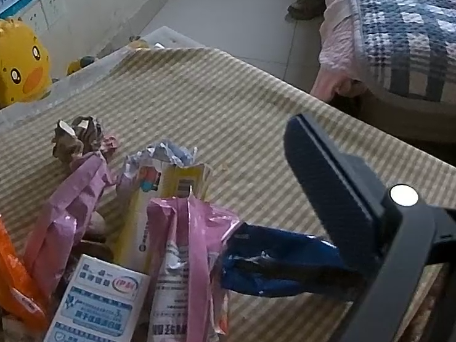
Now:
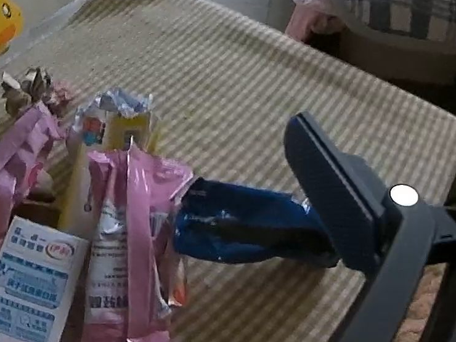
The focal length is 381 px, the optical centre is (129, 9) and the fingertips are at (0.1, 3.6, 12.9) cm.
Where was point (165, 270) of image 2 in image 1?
[215, 303]
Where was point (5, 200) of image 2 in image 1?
[66, 239]
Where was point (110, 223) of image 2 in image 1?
[174, 261]
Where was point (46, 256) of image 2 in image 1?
[113, 290]
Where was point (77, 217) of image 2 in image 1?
[133, 255]
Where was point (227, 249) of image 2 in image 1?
[267, 285]
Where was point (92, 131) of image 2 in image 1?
[149, 179]
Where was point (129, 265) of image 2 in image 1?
[189, 297]
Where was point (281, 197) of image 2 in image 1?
[312, 240]
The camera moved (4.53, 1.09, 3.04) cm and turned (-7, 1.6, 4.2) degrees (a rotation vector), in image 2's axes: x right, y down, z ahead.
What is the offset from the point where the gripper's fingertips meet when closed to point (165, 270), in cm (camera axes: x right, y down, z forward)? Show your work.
In image 1: (215, 303)
Lens distortion: too large to triangulate
Estimated depth ~ 21.2 cm
Right of the camera ~ 2.5 cm
Down from the camera ~ 17.7 cm
From the fingertips = (right, down, depth) - fingertips = (2.5, 17.7, 21.2) - (0.1, 3.6, 12.9) = (2.4, 14.1, 8.3) cm
Would closing now pinch that exact spot? no
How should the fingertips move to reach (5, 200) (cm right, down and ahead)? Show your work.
In image 1: (66, 239)
Lens distortion: too large to triangulate
Estimated depth ~ 23.9 cm
Right of the camera ~ -8.9 cm
Down from the camera ~ 13.8 cm
From the fingertips = (right, down, depth) - fingertips = (-8.9, 13.8, 23.9) - (0.1, 3.6, 12.9) = (-9.0, 10.2, 11.0) cm
Would closing now pinch that exact spot? no
